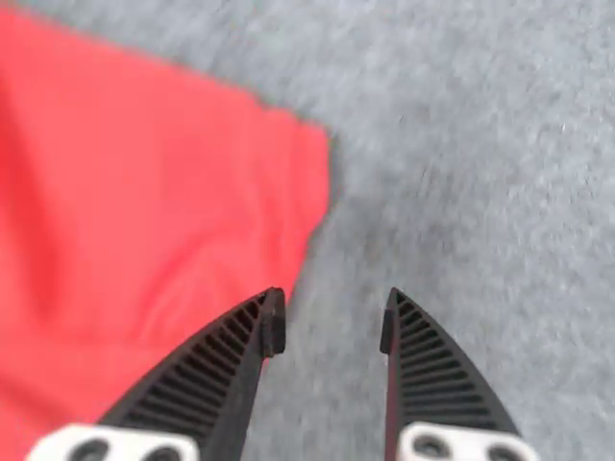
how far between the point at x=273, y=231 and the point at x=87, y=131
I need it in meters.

0.101

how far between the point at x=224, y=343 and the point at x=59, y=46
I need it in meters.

0.183

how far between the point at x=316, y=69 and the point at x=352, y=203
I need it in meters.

0.076

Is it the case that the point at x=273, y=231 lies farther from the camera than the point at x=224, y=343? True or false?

true

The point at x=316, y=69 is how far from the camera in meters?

0.239

